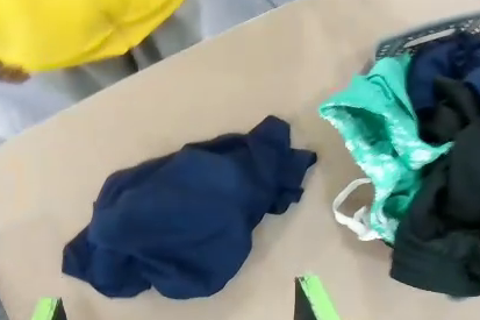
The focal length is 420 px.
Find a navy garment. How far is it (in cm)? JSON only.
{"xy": [174, 218], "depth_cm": 44.6}
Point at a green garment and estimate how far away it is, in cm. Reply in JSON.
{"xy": [373, 146], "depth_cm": 39.5}
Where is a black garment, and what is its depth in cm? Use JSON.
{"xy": [472, 221], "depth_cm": 35.2}
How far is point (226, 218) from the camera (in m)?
0.452
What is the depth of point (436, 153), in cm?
34.8
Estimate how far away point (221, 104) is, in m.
0.551
